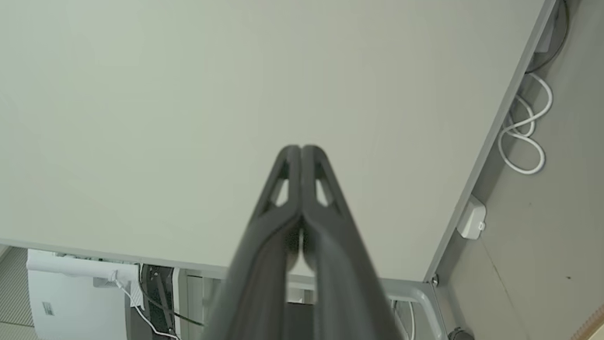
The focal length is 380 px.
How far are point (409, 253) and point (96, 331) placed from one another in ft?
3.188

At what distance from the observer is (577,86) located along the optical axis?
2.152 ft

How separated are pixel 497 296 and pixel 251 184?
595mm

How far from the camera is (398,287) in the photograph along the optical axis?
1.052m

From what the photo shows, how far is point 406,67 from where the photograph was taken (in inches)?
28.01

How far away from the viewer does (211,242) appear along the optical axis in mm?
974

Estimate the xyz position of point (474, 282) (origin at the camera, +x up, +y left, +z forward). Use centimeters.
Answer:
(-27.3, -41.9, 93.8)

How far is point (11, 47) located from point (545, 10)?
0.988 meters

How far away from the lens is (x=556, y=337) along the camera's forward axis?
66.2 centimetres

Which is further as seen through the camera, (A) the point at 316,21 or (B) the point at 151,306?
(B) the point at 151,306

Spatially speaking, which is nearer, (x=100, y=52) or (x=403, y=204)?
(x=100, y=52)

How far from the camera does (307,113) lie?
2.521ft

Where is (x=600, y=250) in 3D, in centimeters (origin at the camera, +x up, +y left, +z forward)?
(-12.7, -46.5, 58.5)

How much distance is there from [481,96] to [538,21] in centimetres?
16.6

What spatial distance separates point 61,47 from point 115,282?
70.5 cm

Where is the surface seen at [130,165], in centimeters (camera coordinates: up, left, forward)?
(1.1, 37.7, 83.8)

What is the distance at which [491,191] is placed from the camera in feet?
2.946

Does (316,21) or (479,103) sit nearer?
(316,21)

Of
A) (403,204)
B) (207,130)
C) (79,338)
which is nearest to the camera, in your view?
(207,130)

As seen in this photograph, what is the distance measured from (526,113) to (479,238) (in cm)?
32.5

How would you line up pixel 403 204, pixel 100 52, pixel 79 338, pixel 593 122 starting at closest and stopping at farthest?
1. pixel 593 122
2. pixel 100 52
3. pixel 403 204
4. pixel 79 338

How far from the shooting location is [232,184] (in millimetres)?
868

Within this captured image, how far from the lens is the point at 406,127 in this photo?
785 mm
